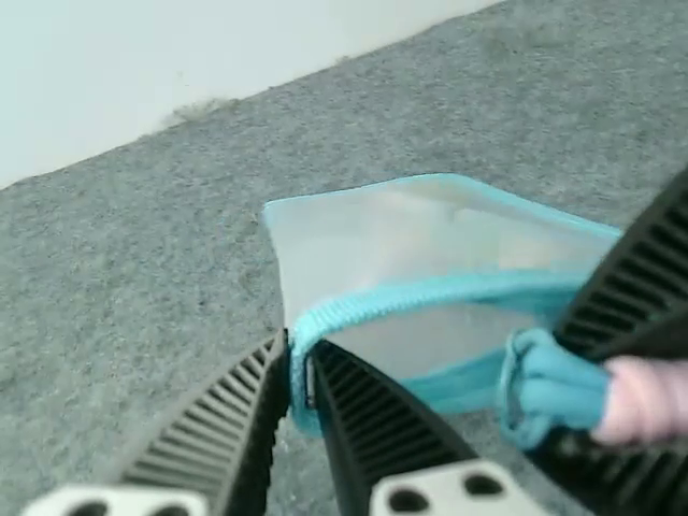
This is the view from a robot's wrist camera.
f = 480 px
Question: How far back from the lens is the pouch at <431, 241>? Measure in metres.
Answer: ~0.240 m

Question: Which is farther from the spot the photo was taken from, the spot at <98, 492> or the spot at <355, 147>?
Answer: The spot at <355, 147>

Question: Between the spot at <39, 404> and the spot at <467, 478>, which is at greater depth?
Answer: The spot at <39, 404>

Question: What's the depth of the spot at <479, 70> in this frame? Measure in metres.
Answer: ~0.337 m

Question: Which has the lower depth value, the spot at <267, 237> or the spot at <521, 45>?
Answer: The spot at <267, 237>

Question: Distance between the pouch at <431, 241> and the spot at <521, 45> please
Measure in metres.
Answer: ~0.195 m

